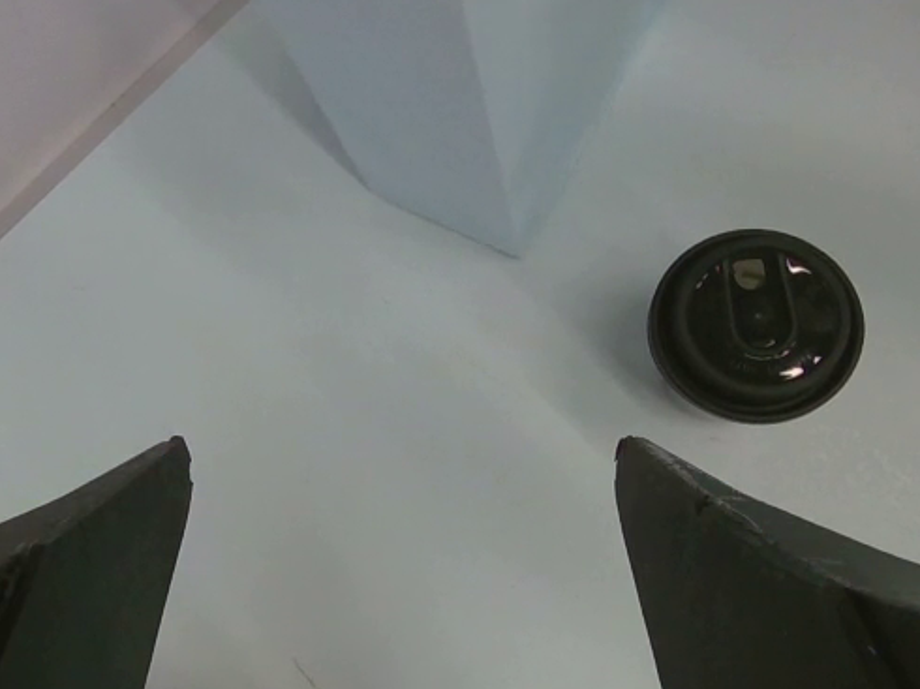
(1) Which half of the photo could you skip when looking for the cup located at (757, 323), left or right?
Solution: left
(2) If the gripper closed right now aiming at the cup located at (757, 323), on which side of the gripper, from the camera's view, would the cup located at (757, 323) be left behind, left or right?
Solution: right
